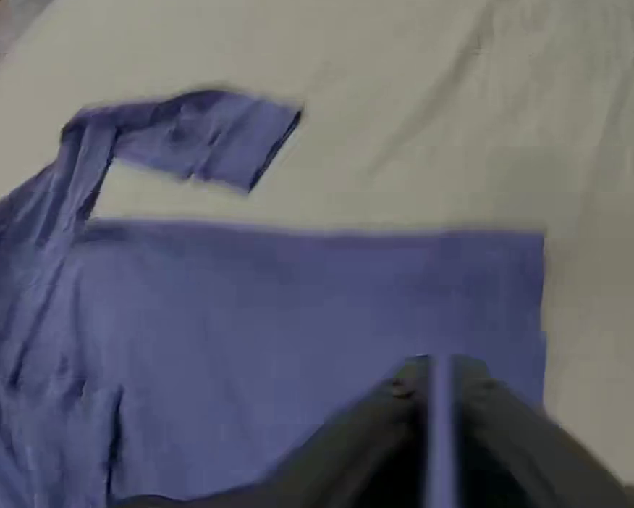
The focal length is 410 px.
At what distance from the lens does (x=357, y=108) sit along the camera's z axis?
0.315 meters

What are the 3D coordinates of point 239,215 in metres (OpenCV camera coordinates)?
(-0.058, -0.027, 0.305)

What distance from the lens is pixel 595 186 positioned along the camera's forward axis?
0.706 feet

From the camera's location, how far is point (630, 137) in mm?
219

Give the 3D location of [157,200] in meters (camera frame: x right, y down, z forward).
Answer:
(-0.141, -0.042, 0.348)

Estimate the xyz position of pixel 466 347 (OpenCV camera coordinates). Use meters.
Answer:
(0.077, 0.052, 0.207)

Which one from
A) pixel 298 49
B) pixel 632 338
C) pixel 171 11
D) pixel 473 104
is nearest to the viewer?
pixel 632 338

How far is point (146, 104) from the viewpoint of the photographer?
41.3cm

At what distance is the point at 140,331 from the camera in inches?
11.39

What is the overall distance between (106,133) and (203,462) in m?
0.347

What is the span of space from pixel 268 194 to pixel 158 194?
113 mm

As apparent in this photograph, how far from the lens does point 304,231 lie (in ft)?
0.910

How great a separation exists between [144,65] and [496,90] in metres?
0.445

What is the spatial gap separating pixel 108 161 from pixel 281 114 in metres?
0.203

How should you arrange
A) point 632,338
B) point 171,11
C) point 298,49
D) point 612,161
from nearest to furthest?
1. point 632,338
2. point 612,161
3. point 298,49
4. point 171,11

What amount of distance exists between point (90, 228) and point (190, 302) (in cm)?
15.6

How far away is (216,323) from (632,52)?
0.394m

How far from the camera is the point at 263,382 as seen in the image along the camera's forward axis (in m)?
0.241

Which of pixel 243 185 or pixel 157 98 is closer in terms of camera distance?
pixel 243 185

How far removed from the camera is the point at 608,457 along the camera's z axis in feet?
0.507

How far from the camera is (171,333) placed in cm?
27.9

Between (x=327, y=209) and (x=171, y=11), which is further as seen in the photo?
(x=171, y=11)

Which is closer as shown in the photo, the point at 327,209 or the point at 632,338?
the point at 632,338
